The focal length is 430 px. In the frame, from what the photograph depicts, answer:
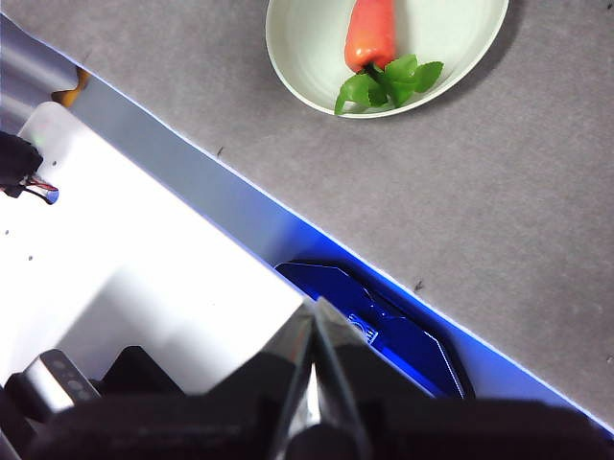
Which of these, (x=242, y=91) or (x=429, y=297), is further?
(x=242, y=91)

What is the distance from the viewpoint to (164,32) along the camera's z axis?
46.1 centimetres

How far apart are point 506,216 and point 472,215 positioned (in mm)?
23

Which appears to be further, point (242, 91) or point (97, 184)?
point (97, 184)

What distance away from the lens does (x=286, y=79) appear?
37.7cm

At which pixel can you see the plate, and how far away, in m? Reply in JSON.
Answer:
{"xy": [307, 53], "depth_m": 0.400}

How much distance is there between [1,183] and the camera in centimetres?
45.4

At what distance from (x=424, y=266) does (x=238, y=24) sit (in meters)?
0.300

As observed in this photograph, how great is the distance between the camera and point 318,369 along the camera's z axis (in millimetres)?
114

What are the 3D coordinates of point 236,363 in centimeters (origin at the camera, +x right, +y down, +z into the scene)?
(-6.5, 11.2, 35.9)

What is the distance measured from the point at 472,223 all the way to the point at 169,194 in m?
0.277

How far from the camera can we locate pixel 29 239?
468 mm

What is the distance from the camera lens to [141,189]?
16.95 inches

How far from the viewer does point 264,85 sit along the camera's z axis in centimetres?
40.7

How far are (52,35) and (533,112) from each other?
0.537m

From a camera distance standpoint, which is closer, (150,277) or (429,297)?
(429,297)

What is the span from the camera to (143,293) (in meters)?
0.405

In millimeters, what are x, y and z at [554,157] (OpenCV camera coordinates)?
(172, -51, 313)
